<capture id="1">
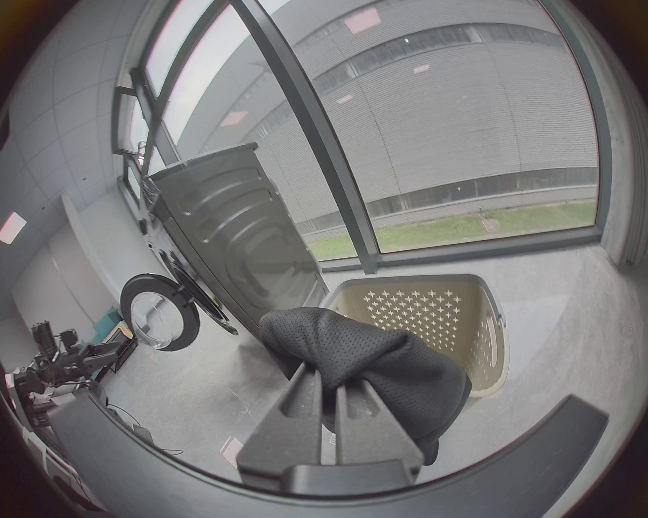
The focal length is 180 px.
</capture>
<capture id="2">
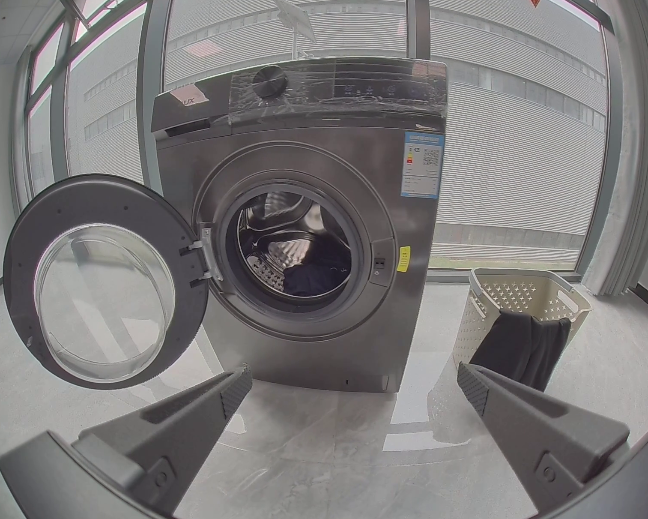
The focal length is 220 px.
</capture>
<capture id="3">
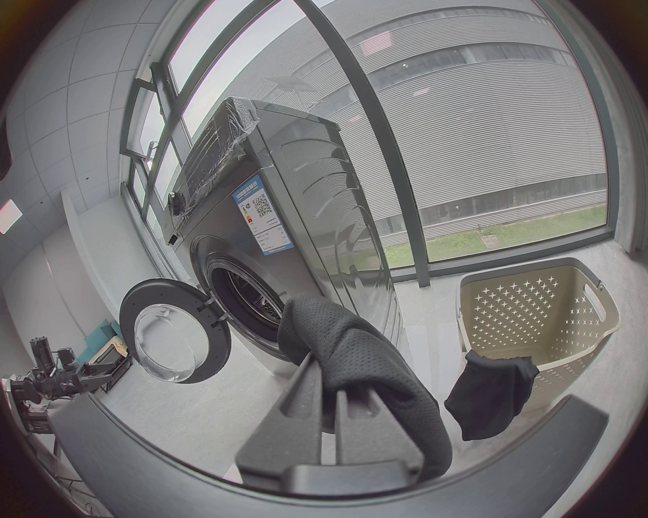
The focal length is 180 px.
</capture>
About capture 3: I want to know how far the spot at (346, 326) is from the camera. 8.6 cm
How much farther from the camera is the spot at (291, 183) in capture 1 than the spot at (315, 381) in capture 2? 38.2 cm
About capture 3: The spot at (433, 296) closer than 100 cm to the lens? yes
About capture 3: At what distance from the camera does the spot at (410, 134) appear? 67.1 cm
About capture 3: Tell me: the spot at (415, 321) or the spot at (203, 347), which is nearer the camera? the spot at (203, 347)
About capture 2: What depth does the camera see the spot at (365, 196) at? 37.9 cm
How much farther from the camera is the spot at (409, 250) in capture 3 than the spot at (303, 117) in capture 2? 63.9 cm
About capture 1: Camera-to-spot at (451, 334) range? 41.1 cm
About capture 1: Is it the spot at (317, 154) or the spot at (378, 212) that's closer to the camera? the spot at (317, 154)
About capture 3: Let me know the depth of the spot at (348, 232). 37.2 cm
